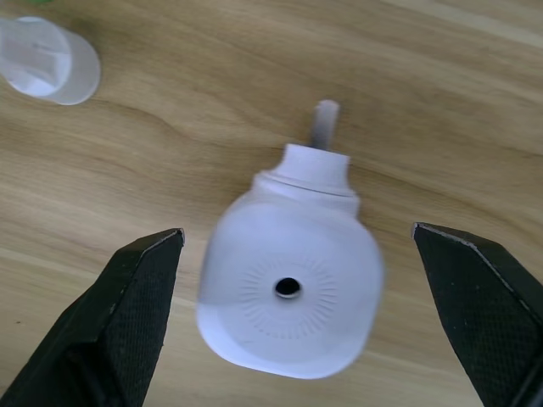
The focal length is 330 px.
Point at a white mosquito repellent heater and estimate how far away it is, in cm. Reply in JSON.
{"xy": [293, 284], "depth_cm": 9.6}
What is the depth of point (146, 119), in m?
0.131
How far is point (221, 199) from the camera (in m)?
0.136
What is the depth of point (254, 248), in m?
0.093
